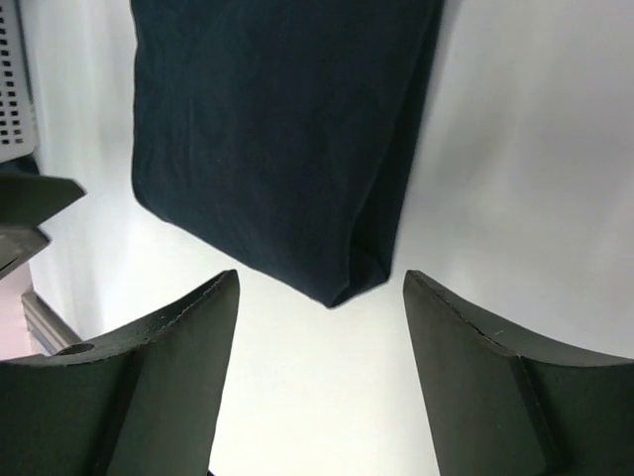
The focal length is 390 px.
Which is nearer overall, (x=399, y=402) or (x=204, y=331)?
(x=204, y=331)

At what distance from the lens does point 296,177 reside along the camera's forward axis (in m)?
0.217

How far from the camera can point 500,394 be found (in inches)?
2.70

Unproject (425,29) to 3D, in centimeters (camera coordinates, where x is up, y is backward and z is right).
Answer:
(9.0, -16.7, 4.3)

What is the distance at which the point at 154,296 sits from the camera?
14.68 inches

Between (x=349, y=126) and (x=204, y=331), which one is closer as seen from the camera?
(x=204, y=331)

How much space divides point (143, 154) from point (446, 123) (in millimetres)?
241

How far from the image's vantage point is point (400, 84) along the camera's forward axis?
177 mm

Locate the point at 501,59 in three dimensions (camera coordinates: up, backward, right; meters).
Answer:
(0.075, -0.163, 0.073)

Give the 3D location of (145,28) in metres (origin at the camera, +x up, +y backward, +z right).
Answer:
(0.153, -0.282, -0.127)

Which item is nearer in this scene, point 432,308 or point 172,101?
point 432,308

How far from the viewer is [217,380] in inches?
4.60

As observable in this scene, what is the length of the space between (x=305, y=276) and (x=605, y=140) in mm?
150

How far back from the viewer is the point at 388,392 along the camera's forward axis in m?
0.228

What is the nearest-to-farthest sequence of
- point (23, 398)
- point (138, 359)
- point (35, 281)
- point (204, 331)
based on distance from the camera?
point (23, 398) → point (138, 359) → point (204, 331) → point (35, 281)

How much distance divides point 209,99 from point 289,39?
0.233 feet

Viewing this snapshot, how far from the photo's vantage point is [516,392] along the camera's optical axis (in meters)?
0.062

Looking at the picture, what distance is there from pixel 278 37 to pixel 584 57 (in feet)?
0.457

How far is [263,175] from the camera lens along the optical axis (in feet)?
0.752

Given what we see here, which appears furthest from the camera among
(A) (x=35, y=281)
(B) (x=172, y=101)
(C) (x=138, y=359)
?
(A) (x=35, y=281)

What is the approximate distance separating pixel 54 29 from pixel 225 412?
411 millimetres

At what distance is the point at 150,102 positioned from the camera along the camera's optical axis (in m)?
0.299
